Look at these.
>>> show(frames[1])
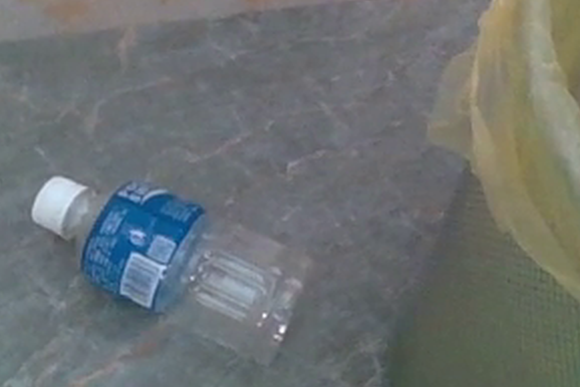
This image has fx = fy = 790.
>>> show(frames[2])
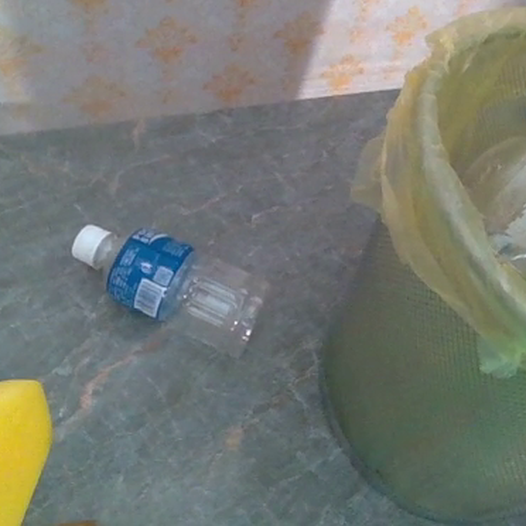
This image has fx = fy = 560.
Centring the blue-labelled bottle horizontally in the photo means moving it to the right.
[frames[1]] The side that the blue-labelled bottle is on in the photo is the left.
